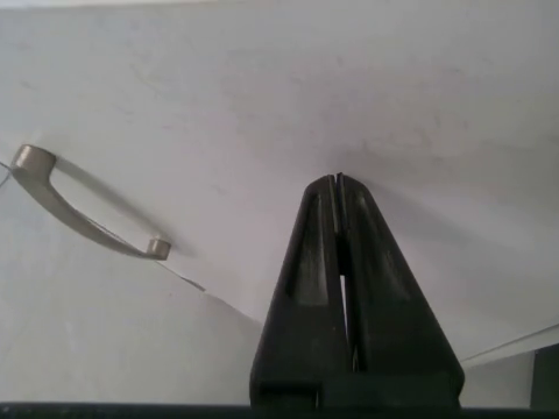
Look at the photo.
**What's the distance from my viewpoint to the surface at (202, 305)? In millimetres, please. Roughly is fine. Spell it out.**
eight hundred sixty-six millimetres

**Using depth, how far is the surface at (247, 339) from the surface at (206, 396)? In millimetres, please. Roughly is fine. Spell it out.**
one hundred thirty millimetres

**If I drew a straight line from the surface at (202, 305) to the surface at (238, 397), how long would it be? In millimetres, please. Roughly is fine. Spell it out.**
two hundred eleven millimetres

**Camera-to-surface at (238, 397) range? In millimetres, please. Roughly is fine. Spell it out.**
seven hundred fifty-three millimetres

